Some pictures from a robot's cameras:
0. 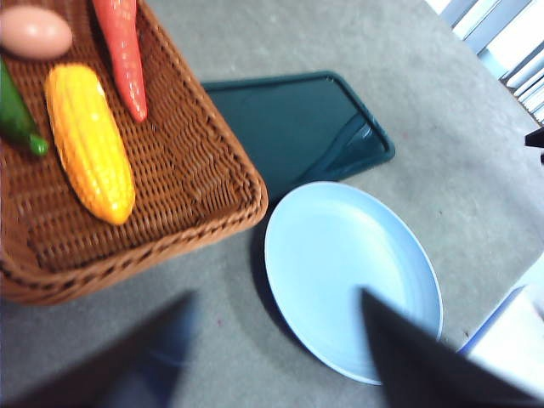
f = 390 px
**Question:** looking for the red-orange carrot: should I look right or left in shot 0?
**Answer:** Left.

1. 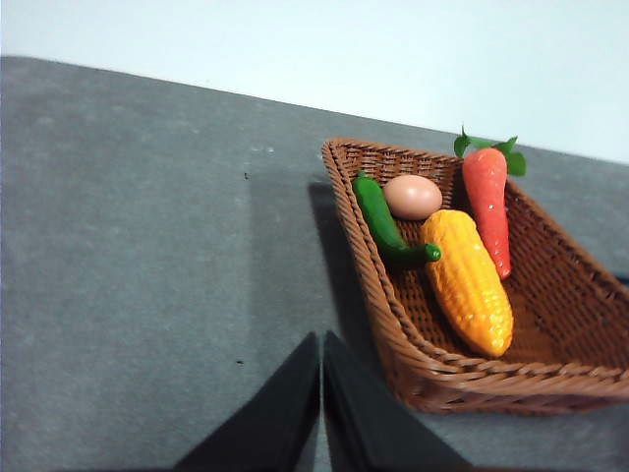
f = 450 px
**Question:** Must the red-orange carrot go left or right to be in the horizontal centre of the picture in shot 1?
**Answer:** Left.

